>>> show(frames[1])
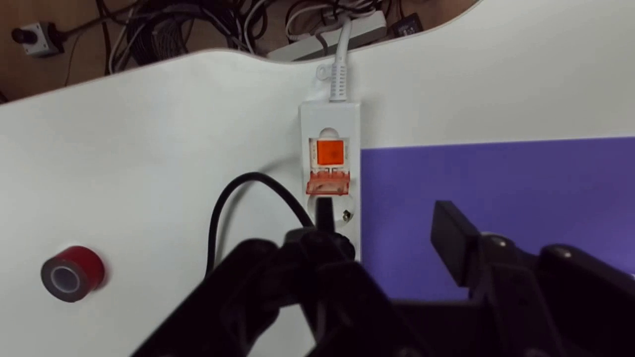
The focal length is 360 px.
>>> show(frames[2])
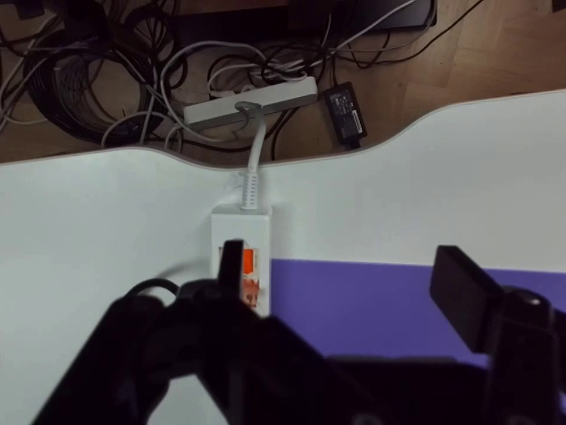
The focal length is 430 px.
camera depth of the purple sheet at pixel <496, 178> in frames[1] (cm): 32
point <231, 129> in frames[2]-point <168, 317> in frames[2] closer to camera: point <168, 317> in frames[2]
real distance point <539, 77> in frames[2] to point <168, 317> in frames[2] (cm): 117
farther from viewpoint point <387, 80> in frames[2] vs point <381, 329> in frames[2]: point <387, 80> in frames[2]
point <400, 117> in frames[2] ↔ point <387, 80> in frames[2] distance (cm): 9
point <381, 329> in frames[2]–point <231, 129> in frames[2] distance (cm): 75
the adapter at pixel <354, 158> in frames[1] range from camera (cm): 28
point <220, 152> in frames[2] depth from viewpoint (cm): 106
